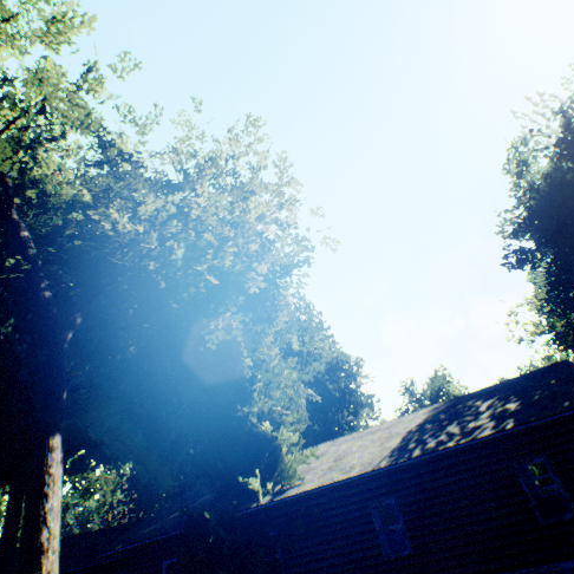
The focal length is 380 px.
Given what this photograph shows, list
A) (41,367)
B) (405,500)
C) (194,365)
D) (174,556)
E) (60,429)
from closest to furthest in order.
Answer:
(60,429) → (405,500) → (41,367) → (174,556) → (194,365)

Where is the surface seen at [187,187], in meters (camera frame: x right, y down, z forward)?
(-4.39, -4.43, 16.52)

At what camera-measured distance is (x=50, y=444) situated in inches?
360

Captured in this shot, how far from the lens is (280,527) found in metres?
15.3

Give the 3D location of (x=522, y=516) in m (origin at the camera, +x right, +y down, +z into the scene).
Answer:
(7.05, 6.83, 11.56)

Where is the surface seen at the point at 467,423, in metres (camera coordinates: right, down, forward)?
(6.34, 4.76, 13.45)

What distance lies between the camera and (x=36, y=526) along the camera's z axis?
828 cm

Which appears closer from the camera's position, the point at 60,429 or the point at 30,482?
the point at 60,429

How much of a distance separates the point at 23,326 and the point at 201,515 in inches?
406

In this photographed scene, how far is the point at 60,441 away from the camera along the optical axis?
9331mm

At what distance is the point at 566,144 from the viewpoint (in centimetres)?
2468

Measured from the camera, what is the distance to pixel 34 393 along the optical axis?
14.7 meters

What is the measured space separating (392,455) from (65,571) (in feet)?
78.1

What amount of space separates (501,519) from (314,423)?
63.6 feet

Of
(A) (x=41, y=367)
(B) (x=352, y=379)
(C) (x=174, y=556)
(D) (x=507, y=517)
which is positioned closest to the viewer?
(D) (x=507, y=517)

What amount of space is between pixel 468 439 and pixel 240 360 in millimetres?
9522

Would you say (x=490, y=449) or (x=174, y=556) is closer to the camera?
(x=490, y=449)

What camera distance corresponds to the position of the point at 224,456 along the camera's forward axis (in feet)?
58.7

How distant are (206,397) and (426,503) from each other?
11.3m

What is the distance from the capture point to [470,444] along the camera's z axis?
1285 centimetres

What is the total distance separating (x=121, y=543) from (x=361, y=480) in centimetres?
1151

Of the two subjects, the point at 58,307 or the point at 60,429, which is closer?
the point at 60,429

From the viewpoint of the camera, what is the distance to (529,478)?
19.6 m
